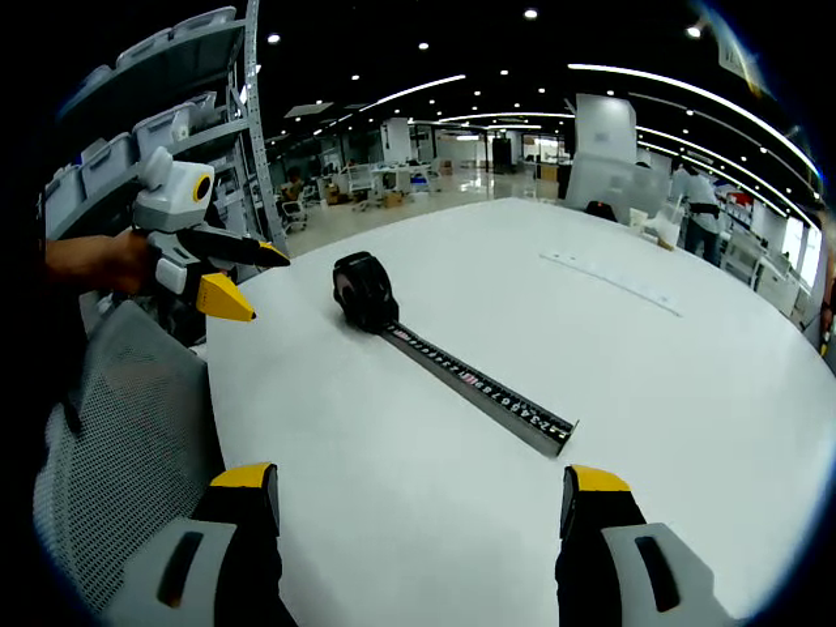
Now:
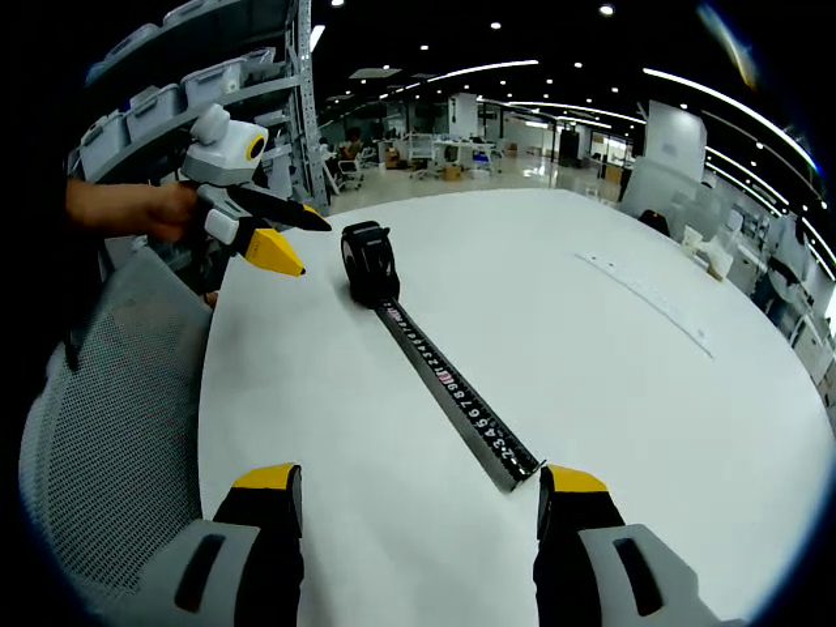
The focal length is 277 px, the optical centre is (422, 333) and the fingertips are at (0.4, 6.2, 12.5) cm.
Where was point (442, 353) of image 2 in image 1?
[458, 359]
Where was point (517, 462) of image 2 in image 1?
[555, 430]
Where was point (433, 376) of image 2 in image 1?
[458, 381]
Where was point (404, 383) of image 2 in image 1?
[431, 394]
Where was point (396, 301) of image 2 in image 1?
[398, 322]
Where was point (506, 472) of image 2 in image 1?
[548, 440]
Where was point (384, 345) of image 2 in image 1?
[400, 364]
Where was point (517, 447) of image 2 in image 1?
[551, 418]
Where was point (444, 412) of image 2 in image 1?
[478, 408]
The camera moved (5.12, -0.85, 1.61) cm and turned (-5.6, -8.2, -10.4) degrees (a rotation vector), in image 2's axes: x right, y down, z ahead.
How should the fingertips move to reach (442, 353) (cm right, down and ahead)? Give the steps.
In image 1: (458, 359)
Lens distortion: small
Corrected for the turn = (458, 359) rotated by (5.6, 8.2, 10.4) degrees = (496, 342)
Parallax in x = 496 - 442 = 54 px
Pixels from centre = 496 - 422 = 74 px
Depth = (focal length * move right - pixels from centre * move ahead) / parallax = (277 * 5.12 - 74 * 1.61) / 54 = (1418.24 - 119.14) / 54 = 1299.1 / 54 = 24.1 cm
Right of the camera = (x - centre x) * depth / focal length = (442 - 422) * 24.1 / 277 = 1.7 cm
Down from the camera = (y - centre y) * depth / focal length = (353 - 333) * 24.1 / 277 = 1.7 cm
From the fingertips = (right, down, depth) - fingertips = (1.7, 1.7, 24.1) - (0.4, 6.2, 12.5) = (1.3, -4.5, 11.6) cm
Would the fingertips close on that exact spot? no
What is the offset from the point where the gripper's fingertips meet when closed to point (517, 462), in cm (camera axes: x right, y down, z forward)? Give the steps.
In image 1: (555, 430)
Lens distortion: too large to triangulate
Depth ≈ 15.9 cm
Right of the camera ≈ 6.2 cm
Down from the camera ≈ 8.4 cm
From the fingertips = (right, down, depth) - fingertips = (6.2, 8.4, 15.9) - (0.4, 6.2, 12.5) = (5.8, 2.2, 3.4) cm
Would the fingertips close on that exact spot? no
